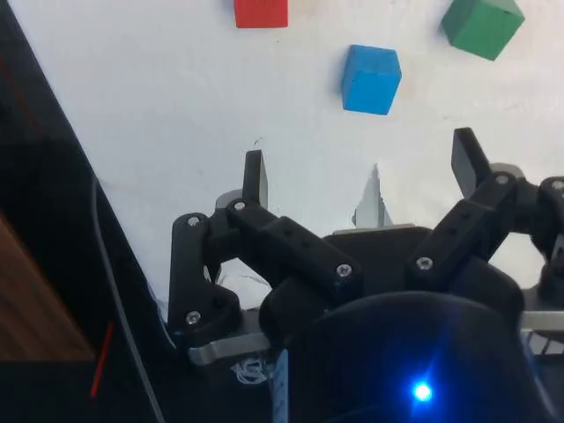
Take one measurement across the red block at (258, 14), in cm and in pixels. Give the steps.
True span ~ 4.9 cm
Endpoints: (234, 14), (287, 14)
Span in the image = 287 - 234 = 53 px
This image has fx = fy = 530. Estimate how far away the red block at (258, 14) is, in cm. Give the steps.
Depth = focal length * true span / span in the image = 530 * 4.9 / 53 = 49.0 cm
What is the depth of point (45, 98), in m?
1.502
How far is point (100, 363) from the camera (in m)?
1.143
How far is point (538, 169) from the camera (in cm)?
69.5
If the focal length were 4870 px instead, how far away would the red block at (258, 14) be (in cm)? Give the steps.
Depth = focal length * true span / span in the image = 4870 * 4.9 / 53 = 450.2 cm
